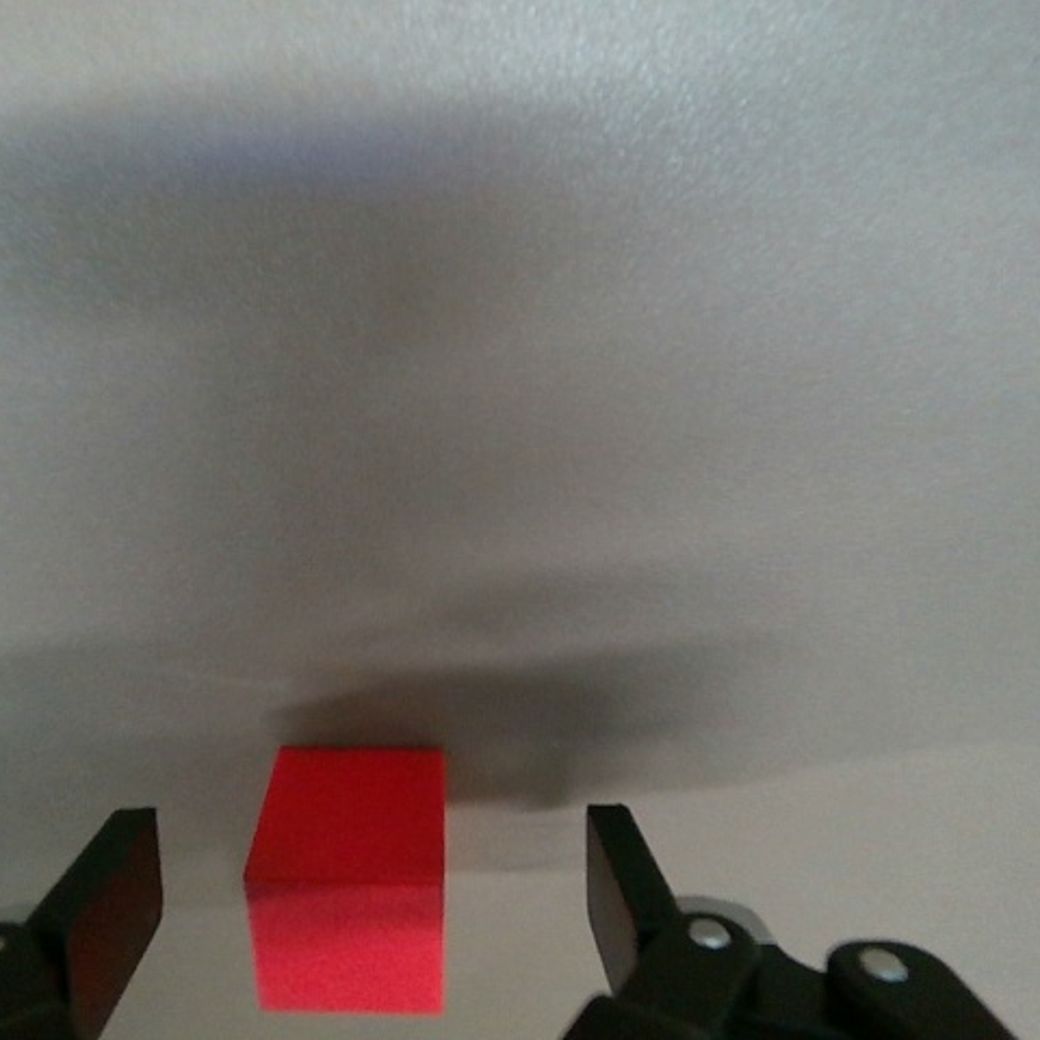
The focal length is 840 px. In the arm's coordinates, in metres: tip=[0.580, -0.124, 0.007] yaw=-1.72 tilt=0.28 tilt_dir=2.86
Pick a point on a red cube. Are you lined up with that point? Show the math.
Red cube: at (349, 906)
Where the gripper would land: (372, 828)
Offset right in the image ≈ -0.002 m
Offset up in the image ≈ 0.000 m
Image right, in the arm's axes = (cos(yaw), sin(yaw)) = (cos(-1.72), sin(-1.72)) = (-0.149, -0.989)
Image up, in the arm's axes = (-sin(yaw), cos(yaw)) = (0.989, -0.149)
Move = offset right · image right + offset up · image up = -0.002 · (-0.149, -0.989) + 0.000 · (0.989, -0.149) = (0.000, 0.002) m
Target = tip + move = (0.580, -0.124) + (0.000, 0.002) = (0.580, -0.122) m
Distance to move = √(0.000² + 0.002²) = 0.002 m
Lined up (within 0.02 m)? 0.002 < 0.02, so yes
